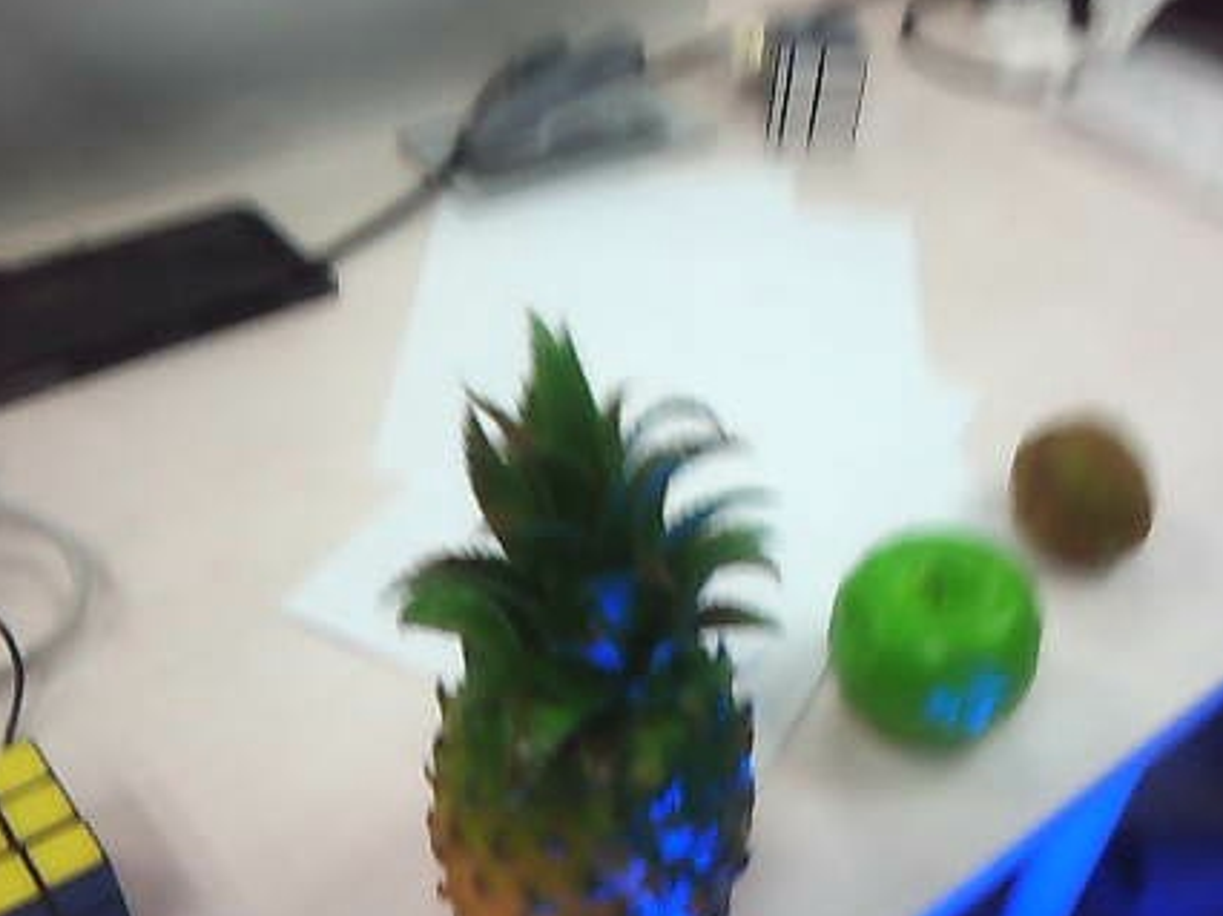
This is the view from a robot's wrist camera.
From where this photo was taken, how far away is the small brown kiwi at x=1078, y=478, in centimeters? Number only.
56

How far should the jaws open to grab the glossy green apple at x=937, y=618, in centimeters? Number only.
7

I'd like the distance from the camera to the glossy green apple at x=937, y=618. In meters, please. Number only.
0.47

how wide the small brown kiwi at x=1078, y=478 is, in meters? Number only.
0.06

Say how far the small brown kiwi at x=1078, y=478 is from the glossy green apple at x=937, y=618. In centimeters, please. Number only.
13

